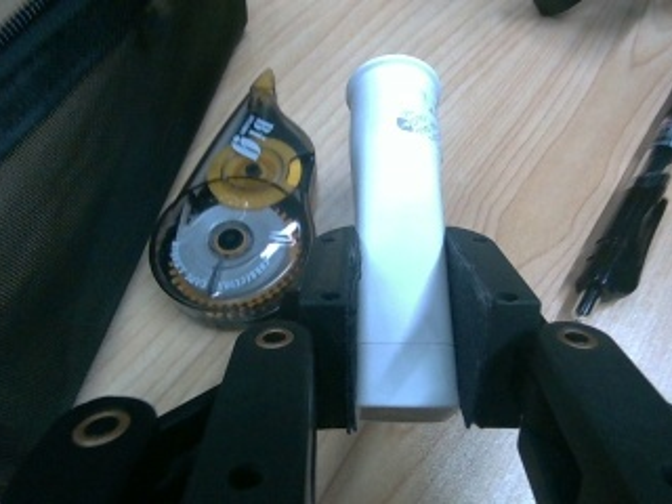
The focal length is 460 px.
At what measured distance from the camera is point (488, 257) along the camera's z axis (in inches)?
3.54

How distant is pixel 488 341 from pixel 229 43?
0.17m

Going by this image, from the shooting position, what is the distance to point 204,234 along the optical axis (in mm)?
136

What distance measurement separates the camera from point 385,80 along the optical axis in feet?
0.45

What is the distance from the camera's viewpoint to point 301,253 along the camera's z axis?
0.14 m

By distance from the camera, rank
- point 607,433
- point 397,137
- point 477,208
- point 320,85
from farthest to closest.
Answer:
point 320,85 → point 477,208 → point 397,137 → point 607,433

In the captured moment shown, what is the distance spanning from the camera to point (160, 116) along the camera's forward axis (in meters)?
0.14

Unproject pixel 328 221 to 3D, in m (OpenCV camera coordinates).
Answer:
(-0.002, -0.010, 0.155)

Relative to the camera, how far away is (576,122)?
0.17m

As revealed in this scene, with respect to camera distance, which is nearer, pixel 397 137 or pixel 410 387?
pixel 410 387

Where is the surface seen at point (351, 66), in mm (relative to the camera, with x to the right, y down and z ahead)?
(7, -80, 194)

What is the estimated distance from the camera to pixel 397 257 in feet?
0.33

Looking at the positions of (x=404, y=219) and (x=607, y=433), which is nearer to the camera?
(x=607, y=433)

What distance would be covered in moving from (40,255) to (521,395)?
0.10 meters

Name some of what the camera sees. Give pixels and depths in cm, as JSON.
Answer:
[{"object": "tape dispenser", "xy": [232, 236], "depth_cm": 13.6}, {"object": "pen", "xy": [649, 190], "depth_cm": 14.6}, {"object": "white tube", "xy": [400, 234], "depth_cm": 10.3}, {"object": "pouch", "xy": [26, 177], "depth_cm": 9.3}]

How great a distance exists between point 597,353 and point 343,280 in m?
0.04

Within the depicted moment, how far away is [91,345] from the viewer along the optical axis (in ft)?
0.44
